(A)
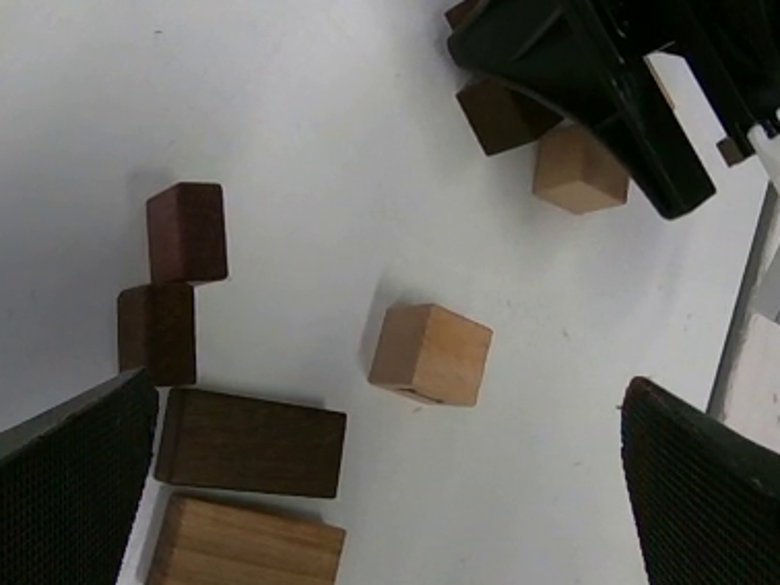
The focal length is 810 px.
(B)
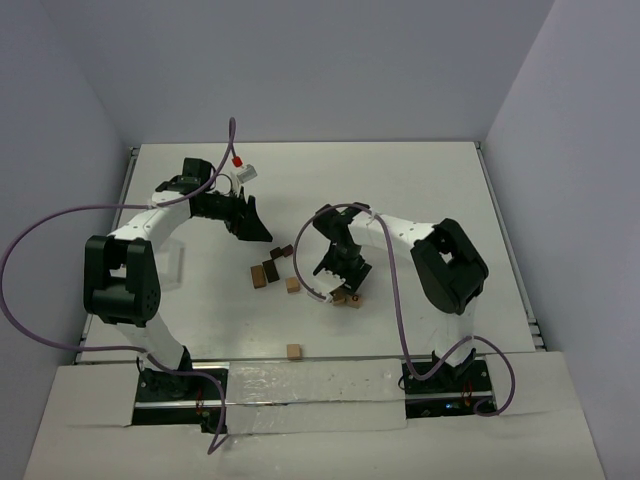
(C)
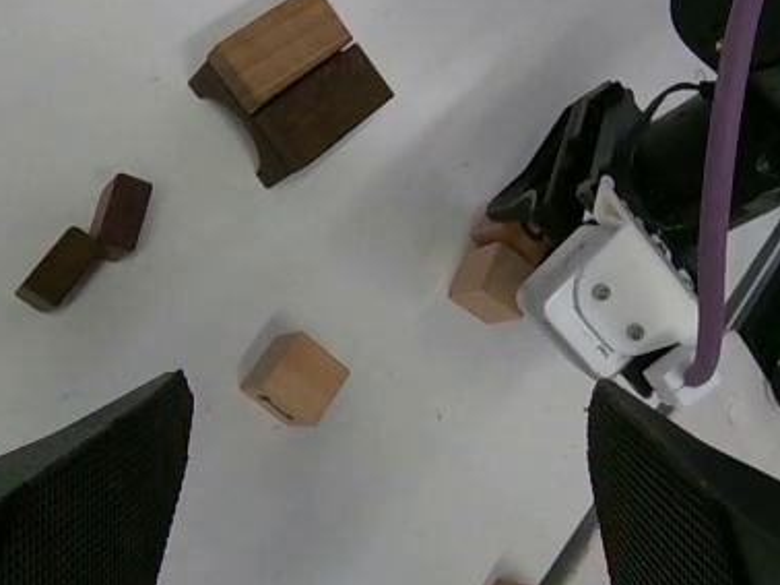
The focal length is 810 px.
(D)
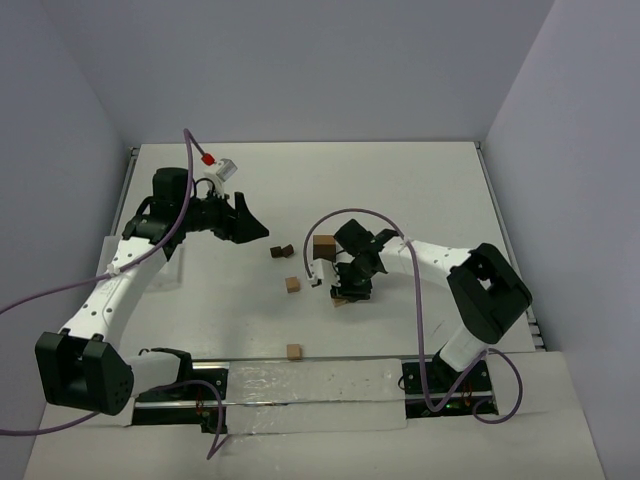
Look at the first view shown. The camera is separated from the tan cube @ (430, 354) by twenty-eight centimetres.
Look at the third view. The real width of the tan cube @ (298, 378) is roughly four centimetres.
